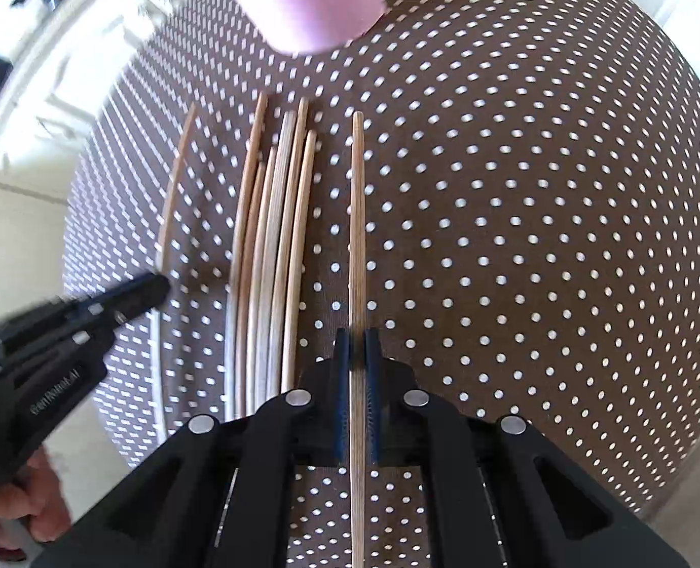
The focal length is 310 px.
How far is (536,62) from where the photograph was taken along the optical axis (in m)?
0.103

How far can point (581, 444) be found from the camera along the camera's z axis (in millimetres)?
95

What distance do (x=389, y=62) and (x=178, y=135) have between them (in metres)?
0.127

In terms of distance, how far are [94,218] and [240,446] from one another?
0.686 feet

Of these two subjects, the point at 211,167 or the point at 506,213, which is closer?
the point at 506,213

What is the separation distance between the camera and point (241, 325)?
5.31 inches

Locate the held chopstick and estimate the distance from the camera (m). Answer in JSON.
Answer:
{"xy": [358, 268], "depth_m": 0.119}

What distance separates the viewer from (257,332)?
0.133 m

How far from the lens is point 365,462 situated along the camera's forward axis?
12.1 centimetres

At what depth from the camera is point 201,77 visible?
149mm

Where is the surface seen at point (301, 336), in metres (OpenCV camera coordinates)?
(-0.021, 0.023, 0.132)

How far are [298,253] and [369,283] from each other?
0.032m

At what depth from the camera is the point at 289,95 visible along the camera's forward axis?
0.134 metres

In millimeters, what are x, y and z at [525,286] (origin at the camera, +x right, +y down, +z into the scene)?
(67, 2, 106)

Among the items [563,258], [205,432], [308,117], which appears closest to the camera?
[205,432]

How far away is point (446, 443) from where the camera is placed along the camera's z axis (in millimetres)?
63

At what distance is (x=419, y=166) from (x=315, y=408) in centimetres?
9.6

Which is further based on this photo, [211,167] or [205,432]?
[211,167]
